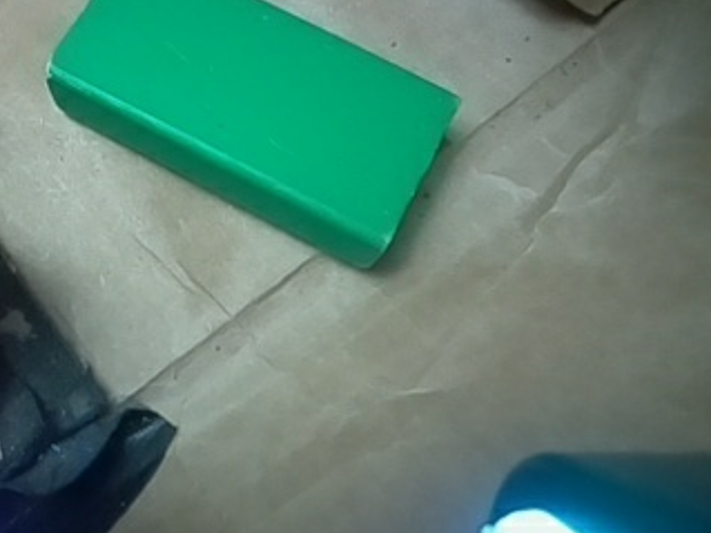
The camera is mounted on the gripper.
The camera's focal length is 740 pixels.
pixel (195, 148) observed depth (inches): 4.5
point-to-point distance pixel (471, 52)–pixel (538, 204) (inches): 1.2
pixel (491, 150) depth (inches): 5.3
pixel (52, 1) camera range (inches): 5.0
distance pixel (3, 94) to pixel (52, 1) (inches): 0.8
depth of pixel (3, 94) (inches): 4.8
sensor-to-pixel (538, 204) distance (inches): 5.3
